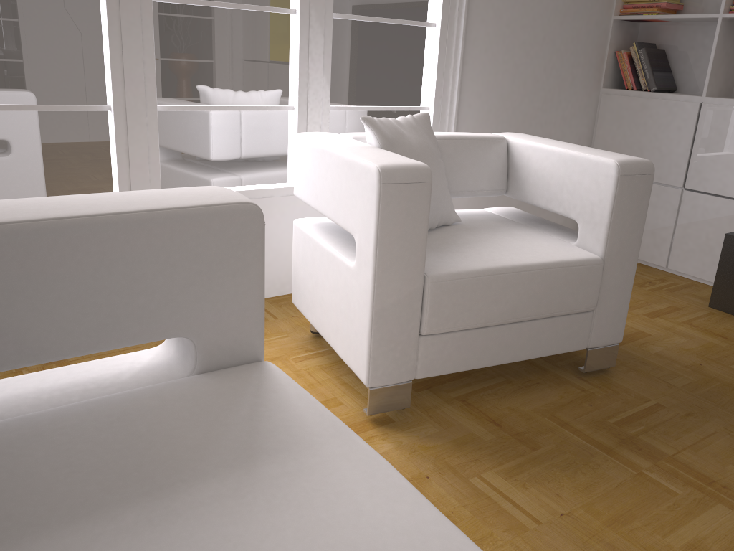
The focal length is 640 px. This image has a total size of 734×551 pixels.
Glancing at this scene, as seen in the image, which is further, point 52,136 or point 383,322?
point 52,136

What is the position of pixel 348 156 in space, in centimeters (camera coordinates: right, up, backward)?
(-6, 33, -200)

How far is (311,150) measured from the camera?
2.29 meters

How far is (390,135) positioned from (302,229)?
51 cm

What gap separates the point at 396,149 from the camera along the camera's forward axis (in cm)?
223

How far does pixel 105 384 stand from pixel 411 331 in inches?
40.0

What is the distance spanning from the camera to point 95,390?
1.21 m

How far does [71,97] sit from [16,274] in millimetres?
1585

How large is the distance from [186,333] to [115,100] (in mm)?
1542

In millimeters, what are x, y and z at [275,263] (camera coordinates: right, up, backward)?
(-436, -7, -3033)

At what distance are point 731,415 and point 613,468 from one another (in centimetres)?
64

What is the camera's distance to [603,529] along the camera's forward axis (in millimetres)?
1646

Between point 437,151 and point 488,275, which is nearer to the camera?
point 488,275

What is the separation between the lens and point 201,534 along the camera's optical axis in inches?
32.6

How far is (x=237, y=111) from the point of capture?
109 inches

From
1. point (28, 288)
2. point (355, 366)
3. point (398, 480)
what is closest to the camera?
point (398, 480)

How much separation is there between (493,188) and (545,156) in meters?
0.28

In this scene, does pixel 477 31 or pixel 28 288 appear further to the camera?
pixel 477 31

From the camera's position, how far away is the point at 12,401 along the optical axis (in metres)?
1.15

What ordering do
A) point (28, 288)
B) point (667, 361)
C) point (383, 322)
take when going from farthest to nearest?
1. point (667, 361)
2. point (383, 322)
3. point (28, 288)

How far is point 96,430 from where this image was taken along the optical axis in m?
1.05

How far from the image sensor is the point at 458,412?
7.06 feet

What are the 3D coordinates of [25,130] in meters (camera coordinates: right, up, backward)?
(-1.25, 0.48, -2.33)
